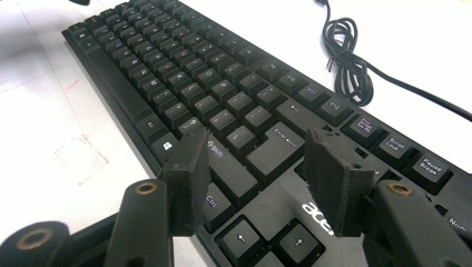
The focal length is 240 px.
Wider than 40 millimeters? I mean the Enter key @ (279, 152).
No.
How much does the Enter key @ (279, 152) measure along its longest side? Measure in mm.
35 millimeters.
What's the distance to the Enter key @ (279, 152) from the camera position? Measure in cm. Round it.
14 centimeters.
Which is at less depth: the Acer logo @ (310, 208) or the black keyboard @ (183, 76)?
The Acer logo.
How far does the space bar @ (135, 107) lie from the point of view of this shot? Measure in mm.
177 millimeters.
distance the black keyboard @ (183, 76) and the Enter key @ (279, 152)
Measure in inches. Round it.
4 inches.
